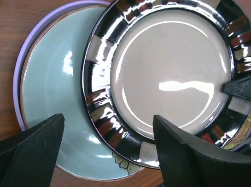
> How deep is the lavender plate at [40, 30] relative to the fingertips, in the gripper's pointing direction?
2.8 inches
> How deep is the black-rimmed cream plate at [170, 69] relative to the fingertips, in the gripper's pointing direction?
3.2 inches
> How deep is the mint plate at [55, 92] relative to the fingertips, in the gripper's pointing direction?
1.2 inches
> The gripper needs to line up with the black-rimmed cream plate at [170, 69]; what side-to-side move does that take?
Right by 2.8 inches
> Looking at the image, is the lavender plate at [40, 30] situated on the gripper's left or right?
Left
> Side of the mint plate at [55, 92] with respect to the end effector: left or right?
Left
